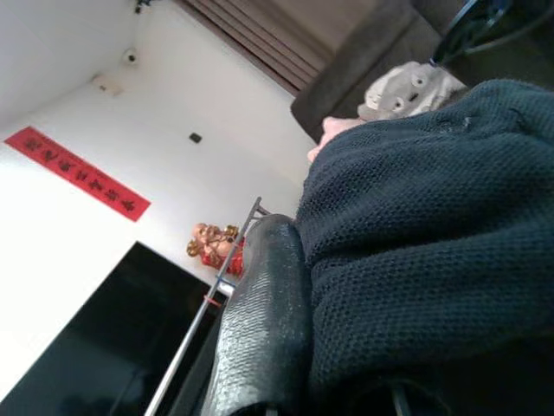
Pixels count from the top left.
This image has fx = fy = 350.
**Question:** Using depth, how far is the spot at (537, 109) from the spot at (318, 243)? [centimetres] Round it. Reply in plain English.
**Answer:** ~5cm

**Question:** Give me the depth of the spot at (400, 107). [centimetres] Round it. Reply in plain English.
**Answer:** The spot at (400, 107) sits about 128cm away.

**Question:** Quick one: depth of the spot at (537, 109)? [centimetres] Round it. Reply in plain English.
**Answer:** Maybe 6cm.

